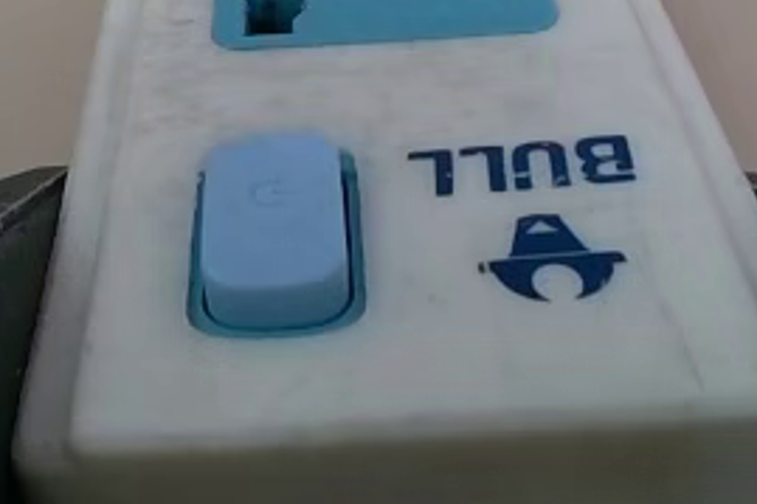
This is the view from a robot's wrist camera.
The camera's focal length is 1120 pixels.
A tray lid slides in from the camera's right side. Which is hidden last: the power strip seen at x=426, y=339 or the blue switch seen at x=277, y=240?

the blue switch

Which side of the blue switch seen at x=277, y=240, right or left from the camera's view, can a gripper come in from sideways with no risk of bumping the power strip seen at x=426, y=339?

left

